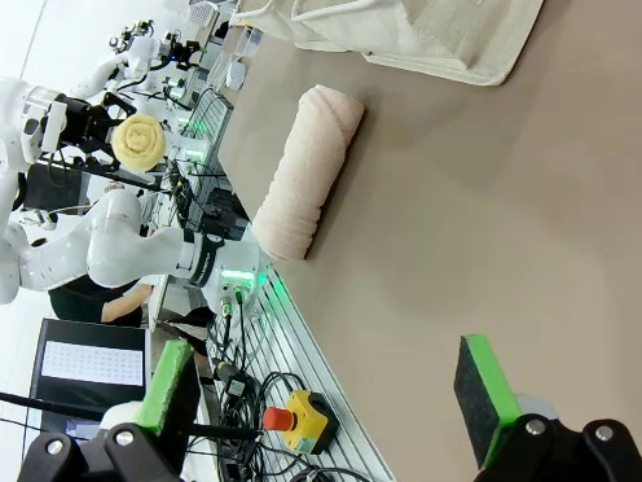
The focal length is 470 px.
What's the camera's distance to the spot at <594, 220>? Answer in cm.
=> 25.8 centimeters
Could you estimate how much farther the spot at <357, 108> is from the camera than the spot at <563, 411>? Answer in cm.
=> 28.4 centimeters
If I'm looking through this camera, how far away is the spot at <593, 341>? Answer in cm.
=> 24.1 centimeters
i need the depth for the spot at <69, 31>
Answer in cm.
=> 371.8 centimeters
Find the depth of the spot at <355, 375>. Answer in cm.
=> 44.3 centimeters
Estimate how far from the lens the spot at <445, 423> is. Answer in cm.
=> 32.7 centimeters
